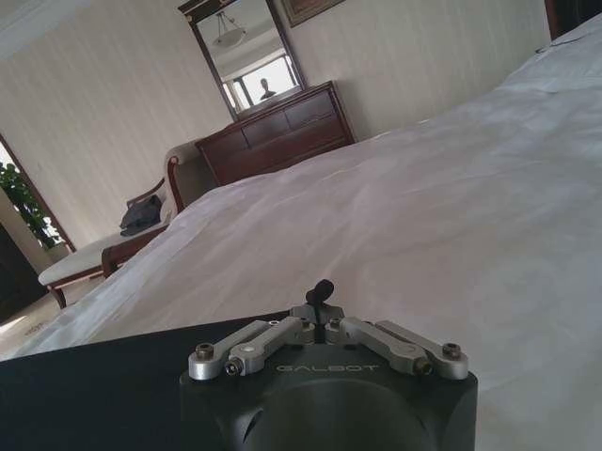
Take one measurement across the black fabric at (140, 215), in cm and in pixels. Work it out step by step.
Actual size ≈ 39.0 cm
Opposite edges: (120, 225), (160, 206)
Size in the image = √((160 − 120)² + (225 − 206)²) = 44 px
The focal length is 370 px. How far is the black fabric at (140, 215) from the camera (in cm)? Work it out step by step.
Depth = focal length × actual size ÷ size in the image = 370 × 39.0 ÷ 44 = 328.0 cm
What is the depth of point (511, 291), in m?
0.28
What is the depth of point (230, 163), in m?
2.94
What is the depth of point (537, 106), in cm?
68.1
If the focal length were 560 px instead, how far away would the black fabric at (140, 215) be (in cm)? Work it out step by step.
Depth = focal length × actual size ÷ size in the image = 560 × 39.0 ÷ 44 = 496.4 cm
